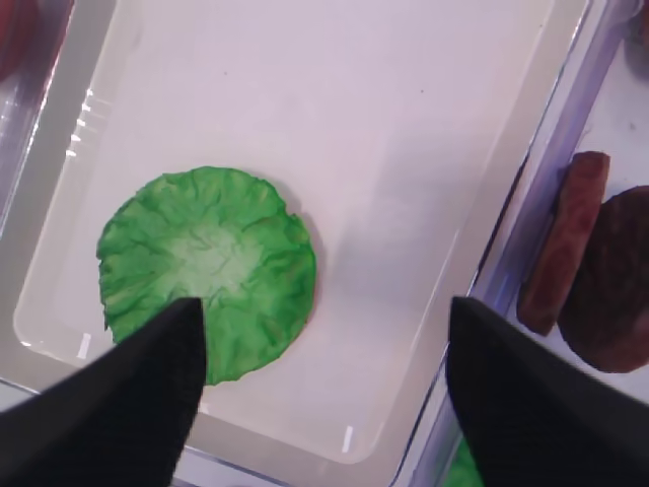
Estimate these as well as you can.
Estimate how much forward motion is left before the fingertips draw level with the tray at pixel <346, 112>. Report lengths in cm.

That'd be 18.3 cm.

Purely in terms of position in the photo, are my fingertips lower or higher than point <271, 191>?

In the photo, the fingertips appear lower than point <271, 191>.

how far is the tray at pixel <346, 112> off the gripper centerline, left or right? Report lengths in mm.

Approximately 12 mm to the right.

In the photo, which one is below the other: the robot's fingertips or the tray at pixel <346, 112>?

The robot's fingertips appear below the tray at pixel <346, 112> in the photo.

